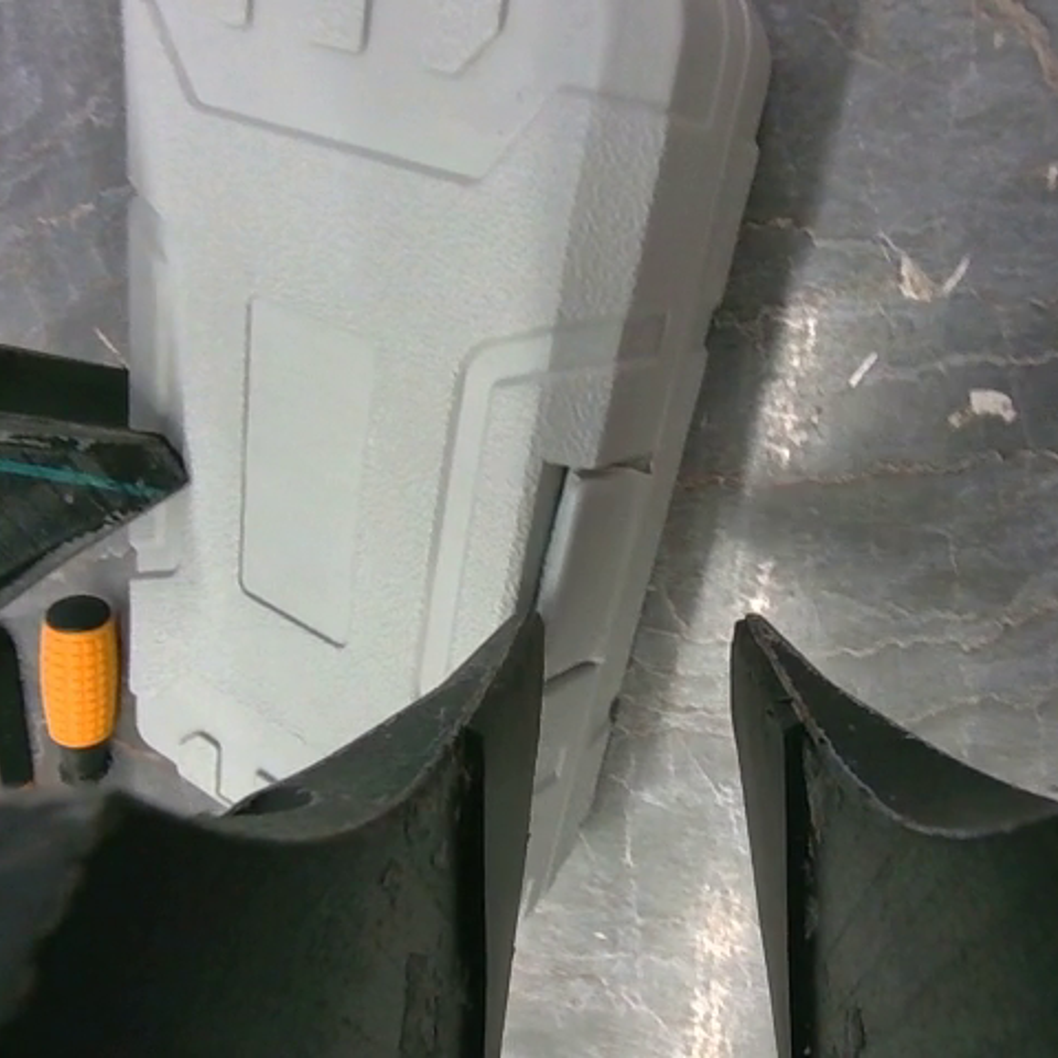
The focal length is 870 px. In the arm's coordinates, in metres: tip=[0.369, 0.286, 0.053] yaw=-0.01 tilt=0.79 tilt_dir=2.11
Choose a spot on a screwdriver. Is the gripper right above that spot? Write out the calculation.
Screwdriver: at (80, 677)
Spot straight below the gripper: (721, 576)
Gap right in the picture ≈ -0.221 m
Gap up in the picture ≈ -0.060 m
Picture right, in the arm's axes = (cos(yaw), sin(yaw)) = (cos(-0.01), sin(-0.01)) = (1.000, -0.010)
Picture up, in the arm's axes = (-sin(yaw), cos(yaw)) = (0.010, 1.000)
Move = gap right · picture right + gap up · picture up = -0.221 · (1.000, -0.010) + (-0.060) · (0.010, 1.000) = (-0.222, -0.058) m
Target = tip + move = (0.369, 0.286) + (-0.222, -0.058) = (0.147, 0.228) m
Length of the move = √((-0.222)² + (-0.058)²) = 0.229 m
Lined up (within 0.02 m)? 0.229 ≥ 0.02, so no
